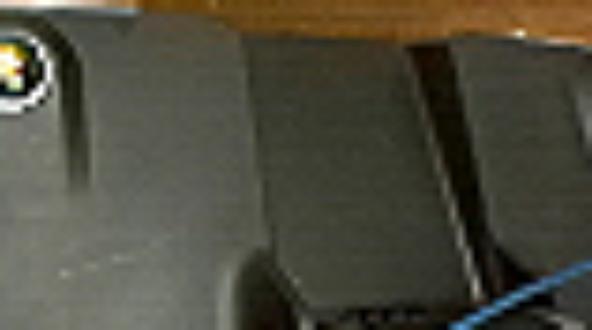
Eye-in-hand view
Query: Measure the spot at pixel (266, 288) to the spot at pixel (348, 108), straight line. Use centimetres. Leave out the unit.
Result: 20.0
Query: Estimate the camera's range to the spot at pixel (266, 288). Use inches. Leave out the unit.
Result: 17.7
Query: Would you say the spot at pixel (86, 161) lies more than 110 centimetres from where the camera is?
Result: no
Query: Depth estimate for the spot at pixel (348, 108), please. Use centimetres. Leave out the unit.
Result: 58.8
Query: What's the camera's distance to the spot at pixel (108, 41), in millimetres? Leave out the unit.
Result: 472
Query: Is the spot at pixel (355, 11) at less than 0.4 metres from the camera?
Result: no
